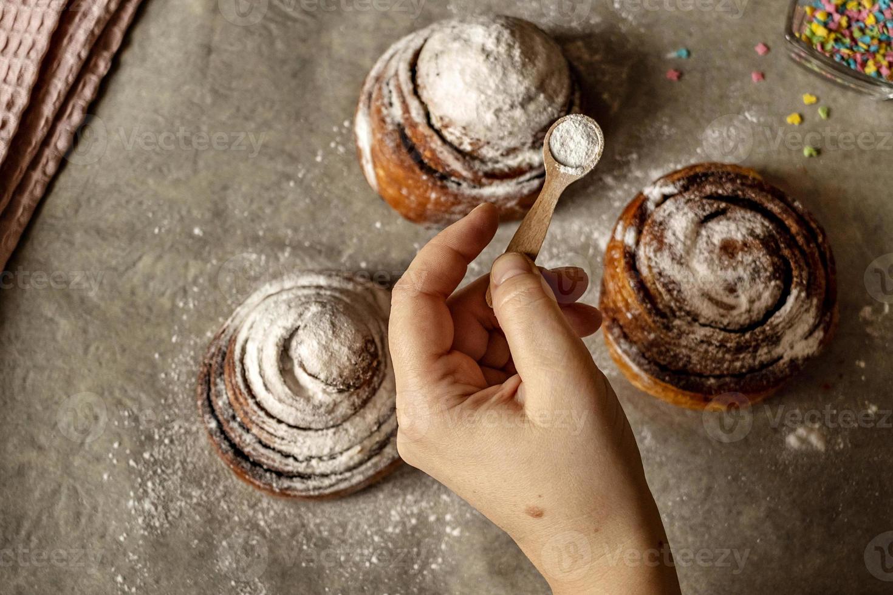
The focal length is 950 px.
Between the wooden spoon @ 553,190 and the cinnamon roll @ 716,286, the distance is 9.1 cm.
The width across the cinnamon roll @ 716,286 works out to 10.0 cm.
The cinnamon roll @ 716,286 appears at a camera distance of 38.7 cm.
